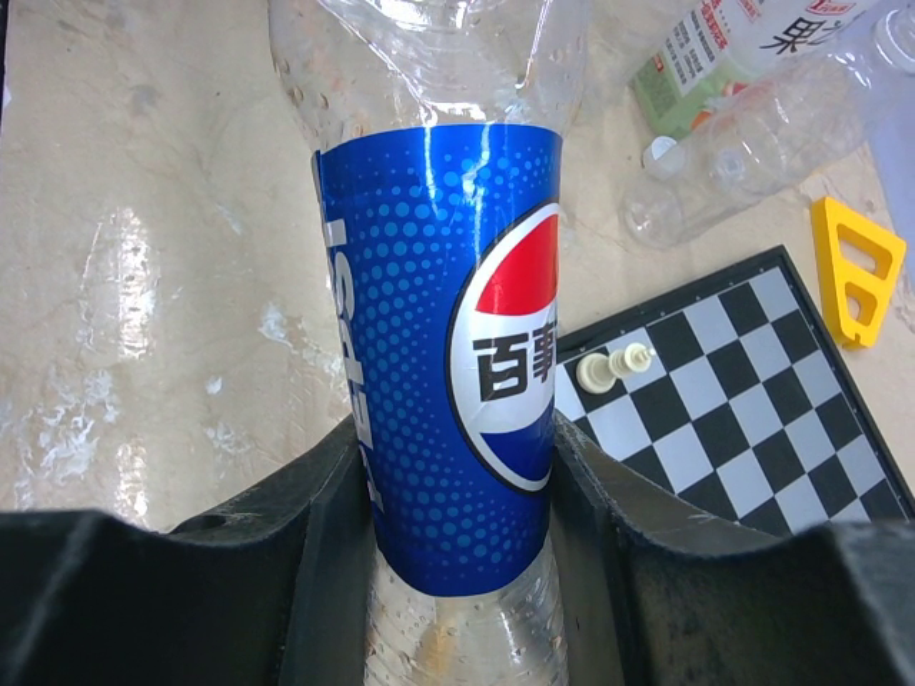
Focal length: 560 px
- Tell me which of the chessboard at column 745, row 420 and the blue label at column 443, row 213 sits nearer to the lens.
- It's the blue label.
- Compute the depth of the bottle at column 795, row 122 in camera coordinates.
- About 29.3 centimeters from the camera.
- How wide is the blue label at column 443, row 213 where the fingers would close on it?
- Looks like 3.9 centimeters.
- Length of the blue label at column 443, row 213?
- About 8.5 centimeters.
